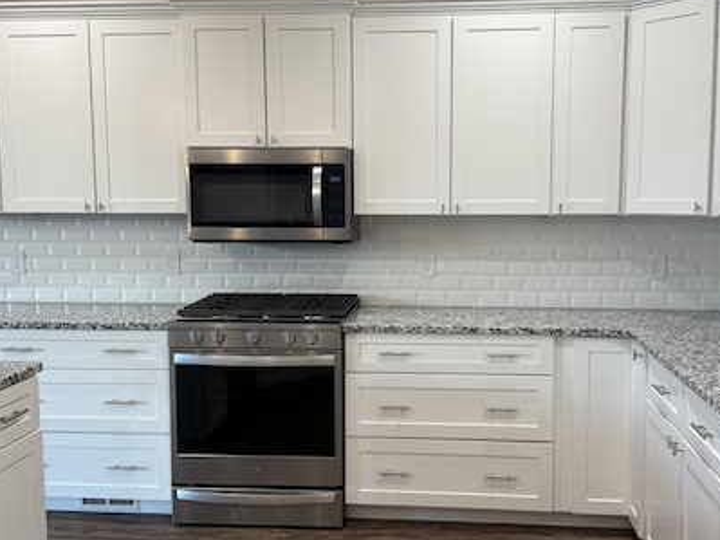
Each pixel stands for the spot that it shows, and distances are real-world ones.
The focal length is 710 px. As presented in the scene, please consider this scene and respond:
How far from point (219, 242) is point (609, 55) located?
6.86 ft

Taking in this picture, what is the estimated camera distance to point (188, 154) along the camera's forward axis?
3.49 m

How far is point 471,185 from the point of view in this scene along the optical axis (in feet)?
11.2

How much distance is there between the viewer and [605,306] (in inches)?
144

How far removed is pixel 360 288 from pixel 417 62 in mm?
1200

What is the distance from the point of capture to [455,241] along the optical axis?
12.2 ft

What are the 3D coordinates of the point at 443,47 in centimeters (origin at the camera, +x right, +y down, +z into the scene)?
(40, -105, 336)

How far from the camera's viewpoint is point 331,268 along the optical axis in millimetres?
3824

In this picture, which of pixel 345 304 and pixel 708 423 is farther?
pixel 345 304

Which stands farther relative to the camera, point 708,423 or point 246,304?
point 246,304

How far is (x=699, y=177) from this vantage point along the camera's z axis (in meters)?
3.02

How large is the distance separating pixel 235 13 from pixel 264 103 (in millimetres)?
441

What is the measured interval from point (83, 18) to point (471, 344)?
2449 millimetres

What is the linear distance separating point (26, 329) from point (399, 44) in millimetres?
2229

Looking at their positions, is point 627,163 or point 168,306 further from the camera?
point 168,306

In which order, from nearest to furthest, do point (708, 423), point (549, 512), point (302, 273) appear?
point (708, 423) → point (549, 512) → point (302, 273)

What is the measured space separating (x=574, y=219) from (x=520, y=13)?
41.7 inches

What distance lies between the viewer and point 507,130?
11.0 feet

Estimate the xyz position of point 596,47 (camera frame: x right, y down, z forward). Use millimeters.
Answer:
(1101, -1032, 3255)

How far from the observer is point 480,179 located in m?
3.40

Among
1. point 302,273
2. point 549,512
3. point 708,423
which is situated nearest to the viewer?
point 708,423

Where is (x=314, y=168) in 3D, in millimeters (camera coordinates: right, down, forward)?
(-210, -482, 3416)

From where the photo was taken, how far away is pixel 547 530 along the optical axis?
10.6 feet
